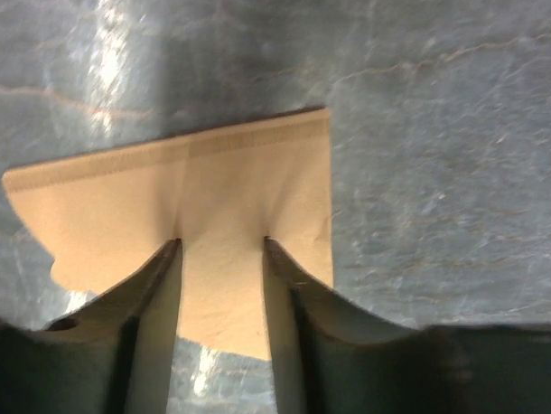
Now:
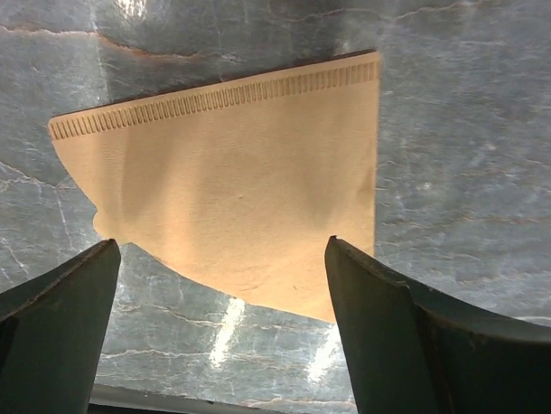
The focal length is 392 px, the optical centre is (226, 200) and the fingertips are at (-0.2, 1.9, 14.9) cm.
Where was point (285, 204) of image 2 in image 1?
[244, 252]
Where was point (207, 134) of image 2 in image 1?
[163, 186]
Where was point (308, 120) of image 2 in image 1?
[263, 172]
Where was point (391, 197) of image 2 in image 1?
[348, 244]
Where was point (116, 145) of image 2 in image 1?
[71, 196]
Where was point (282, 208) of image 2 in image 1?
[241, 256]
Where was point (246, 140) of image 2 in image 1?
[202, 191]
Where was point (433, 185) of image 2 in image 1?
[388, 232]
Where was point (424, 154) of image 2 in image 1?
[378, 203]
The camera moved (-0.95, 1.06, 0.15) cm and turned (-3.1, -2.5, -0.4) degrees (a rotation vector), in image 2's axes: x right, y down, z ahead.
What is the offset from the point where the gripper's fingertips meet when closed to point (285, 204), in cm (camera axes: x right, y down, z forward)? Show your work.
Match in image 1: (244, 252)
Lens distortion: small
Corrected for the turn = (244, 252) rotated by (3.1, 2.5, 0.4) degrees = (261, 231)
Parallax in y = 231 - 204 = 27 px
Pixels from centre = 231 - 200 = 31 px
Depth = (focal length * move down - pixels from centre * move ahead) / parallax = (392 * 1.06 - 31 * 0.15) / 27 = (415.52 - 4.65) / 27 = 410.87 / 27 = 15.2 cm
Right of the camera = (x - centre x) * depth / focal length = (285 - 226) * 15.2 / 392 = 2.3 cm
Down from the camera = (y - centre y) * depth / focal length = (204 - 200) * 15.2 / 392 = 0.2 cm
Offset = (right, down, depth) - fingertips = (2.3, 0.2, 15.2) - (-0.2, 1.9, 14.9) = (2.5, -1.7, 0.3) cm
Is that point where the fingertips would close? maybe
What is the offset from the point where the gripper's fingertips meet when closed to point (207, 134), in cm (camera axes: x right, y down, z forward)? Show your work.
Match in image 1: (163, 186)
Lens distortion: small
Corrected for the turn = (163, 186) rotated by (3.1, 2.5, 0.4) degrees = (180, 164)
Parallax in y = 164 - 134 = 30 px
Pixels from centre = 164 - 200 = -36 px
Depth = (focal length * move down - pixels from centre * move ahead) / parallax = (392 * 1.06 - (-36) * 0.15) / 30 = (415.52 - (-5.4)) / 30 = 420.92 / 30 = 14.0 cm
Right of the camera = (x - centre x) * depth / focal length = (207 - 226) * 14.0 / 392 = -0.7 cm
Down from the camera = (y - centre y) * depth / focal length = (134 - 200) * 14.0 / 392 = -2.4 cm
Offset = (right, down, depth) - fingertips = (-0.7, -2.4, 14.0) - (-0.2, 1.9, 14.9) = (-0.5, -4.3, -0.9) cm
Is that point where the fingertips would close? no
